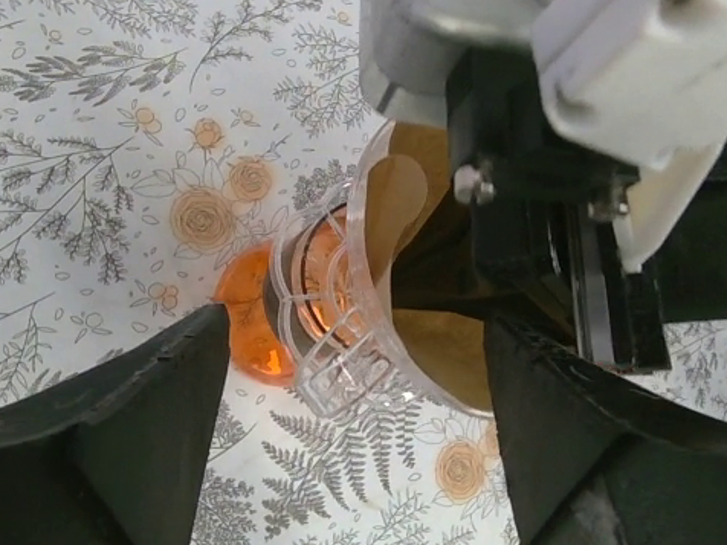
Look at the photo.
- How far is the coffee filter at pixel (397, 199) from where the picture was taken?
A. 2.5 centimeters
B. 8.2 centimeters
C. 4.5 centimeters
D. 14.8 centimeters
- D. 14.8 centimeters
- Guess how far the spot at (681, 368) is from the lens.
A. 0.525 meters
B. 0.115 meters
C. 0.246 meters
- A. 0.525 meters
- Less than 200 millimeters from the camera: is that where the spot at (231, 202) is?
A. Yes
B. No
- B. No
